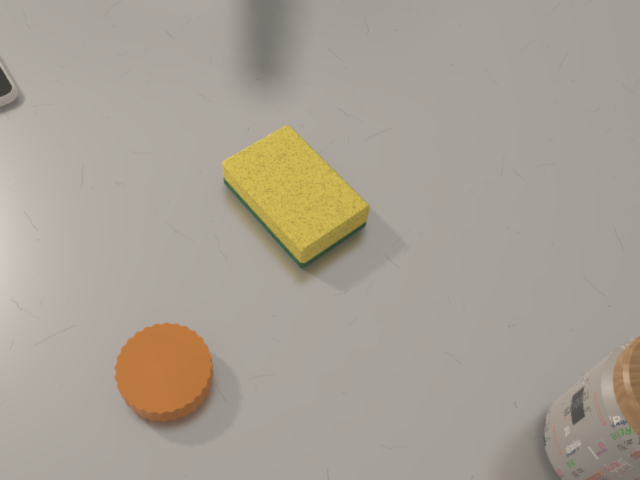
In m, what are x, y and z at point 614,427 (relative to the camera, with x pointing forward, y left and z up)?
(0.331, -0.144, -0.091)

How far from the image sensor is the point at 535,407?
42.5 centimetres

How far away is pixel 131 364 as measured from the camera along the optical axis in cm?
40.3

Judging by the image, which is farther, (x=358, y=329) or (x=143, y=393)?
(x=358, y=329)

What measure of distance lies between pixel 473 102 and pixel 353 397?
0.273 meters

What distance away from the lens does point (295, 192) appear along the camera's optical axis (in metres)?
0.467

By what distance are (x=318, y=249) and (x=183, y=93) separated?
18.4cm

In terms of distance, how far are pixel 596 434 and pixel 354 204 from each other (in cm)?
20.8

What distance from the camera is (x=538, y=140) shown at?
541 millimetres

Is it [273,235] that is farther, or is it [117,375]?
[273,235]

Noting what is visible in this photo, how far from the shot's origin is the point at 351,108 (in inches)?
21.45

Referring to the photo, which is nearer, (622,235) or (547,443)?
(547,443)

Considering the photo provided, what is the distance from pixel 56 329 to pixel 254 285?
0.420 feet

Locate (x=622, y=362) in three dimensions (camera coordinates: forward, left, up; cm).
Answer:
(33.0, -14.7, -6.0)

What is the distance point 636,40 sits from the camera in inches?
24.14

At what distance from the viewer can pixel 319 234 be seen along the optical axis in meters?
0.450

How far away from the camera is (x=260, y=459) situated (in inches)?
15.58
